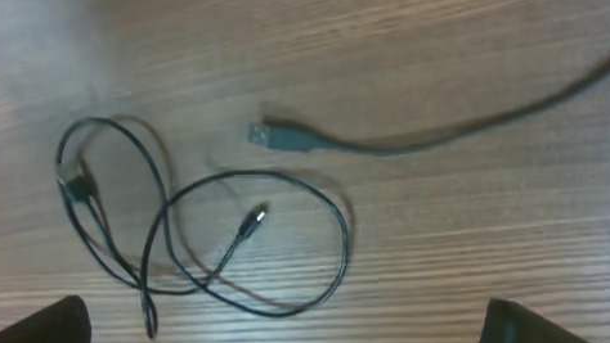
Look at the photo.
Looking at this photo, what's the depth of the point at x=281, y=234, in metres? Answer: Roughly 0.27 m
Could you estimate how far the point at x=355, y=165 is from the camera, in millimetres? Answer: Roughly 245 mm
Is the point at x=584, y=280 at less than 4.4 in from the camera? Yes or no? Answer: No
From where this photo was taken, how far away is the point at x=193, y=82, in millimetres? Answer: Roughly 248 mm
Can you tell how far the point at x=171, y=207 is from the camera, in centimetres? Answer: Roughly 28 cm
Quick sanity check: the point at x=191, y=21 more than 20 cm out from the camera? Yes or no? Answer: Yes
